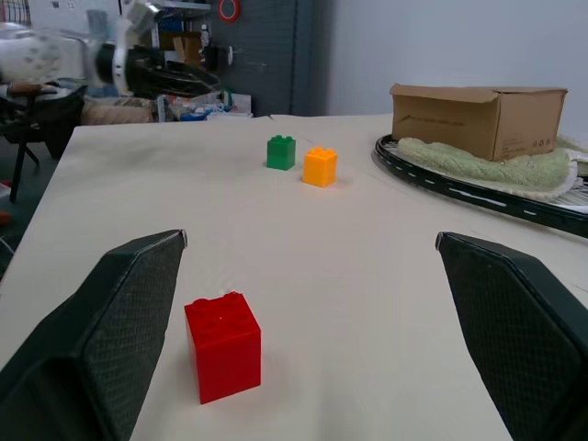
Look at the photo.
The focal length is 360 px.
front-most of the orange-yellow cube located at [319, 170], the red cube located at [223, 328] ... the red cube
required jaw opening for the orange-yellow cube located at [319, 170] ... 4.0 centimeters
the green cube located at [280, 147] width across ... 4.0 centimeters
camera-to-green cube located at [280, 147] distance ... 48.7 centimeters
